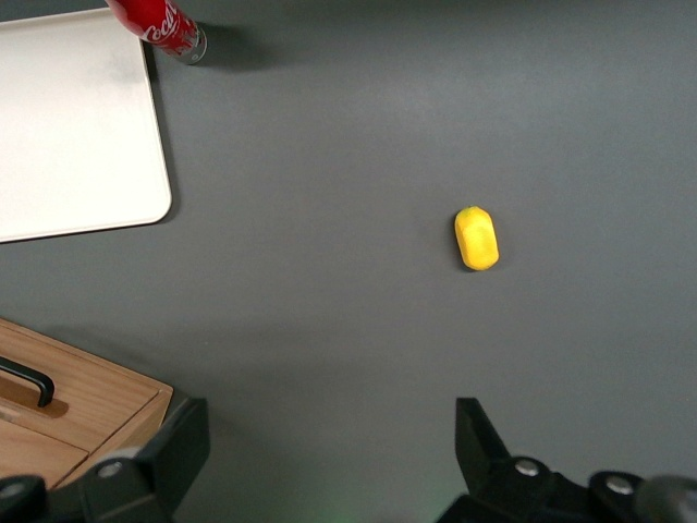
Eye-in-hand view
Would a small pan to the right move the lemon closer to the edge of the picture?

no

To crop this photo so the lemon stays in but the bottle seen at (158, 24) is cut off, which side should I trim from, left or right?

left

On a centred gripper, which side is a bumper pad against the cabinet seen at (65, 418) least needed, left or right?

right

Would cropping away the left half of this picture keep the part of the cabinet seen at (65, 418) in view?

no

